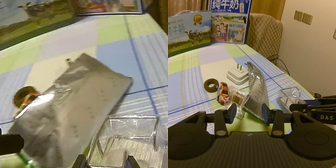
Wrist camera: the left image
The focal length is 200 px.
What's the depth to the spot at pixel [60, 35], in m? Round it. The depth is 0.55 m.
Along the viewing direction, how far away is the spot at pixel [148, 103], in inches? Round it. 11 in from the camera.
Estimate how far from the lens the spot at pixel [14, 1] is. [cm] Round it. Its depth is about 53 cm.
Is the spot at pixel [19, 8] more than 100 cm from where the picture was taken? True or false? false
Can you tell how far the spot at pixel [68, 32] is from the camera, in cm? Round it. It's roughly 55 cm from the lens.
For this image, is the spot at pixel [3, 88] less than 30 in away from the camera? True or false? true
